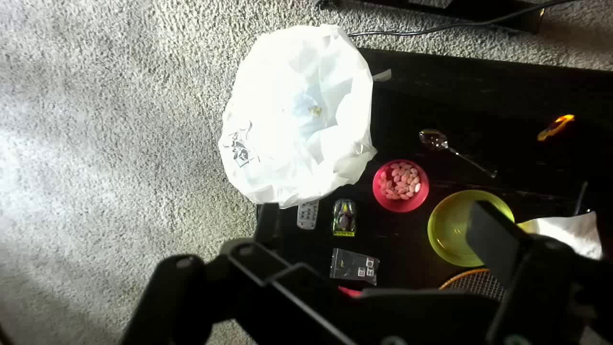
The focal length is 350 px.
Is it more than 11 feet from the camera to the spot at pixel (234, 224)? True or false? False.
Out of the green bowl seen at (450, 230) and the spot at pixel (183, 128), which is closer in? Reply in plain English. Of the two, the green bowl seen at (450, 230) and the spot at pixel (183, 128), the one nearest the camera is the green bowl seen at (450, 230).
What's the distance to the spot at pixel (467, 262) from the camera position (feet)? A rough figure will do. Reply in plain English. The z-distance from the camera to the spot at pixel (467, 262) is 3 feet.
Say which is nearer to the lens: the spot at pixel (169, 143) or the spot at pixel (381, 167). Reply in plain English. Depth-wise, of the spot at pixel (169, 143) and the spot at pixel (381, 167), the nearer is the spot at pixel (381, 167).
